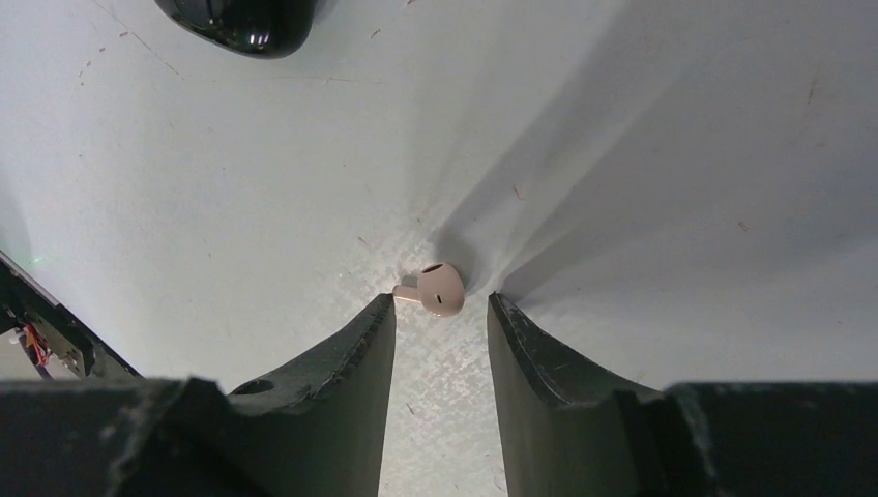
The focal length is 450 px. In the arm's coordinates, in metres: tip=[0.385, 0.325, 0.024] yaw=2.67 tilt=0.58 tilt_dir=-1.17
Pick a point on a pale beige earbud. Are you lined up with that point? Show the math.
Pale beige earbud: pixel (440, 292)
Spot straight below the gripper: (446, 295)
Gap right in the picture ≈ -0.002 m
Gap up in the picture ≈ 0.000 m
Picture right, in the arm's axes = (cos(yaw), sin(yaw)) = (cos(2.67), sin(2.67)) = (-0.891, 0.454)
Picture up, in the arm's axes = (-sin(yaw), cos(yaw)) = (-0.454, -0.891)
Move = gap right * picture right + gap up * picture up = -0.002 * (-0.891, 0.454) + 0.000 * (-0.454, -0.891) = (0.002, -0.001) m
New position = tip + move = (0.385, 0.325) + (0.002, -0.001) = (0.387, 0.324) m
Length of the move = sqrt(0.002^2 + (-0.001)^2) = 0.002 m
Lined up (within 0.02 m)? 0.002 < 0.02, so yes
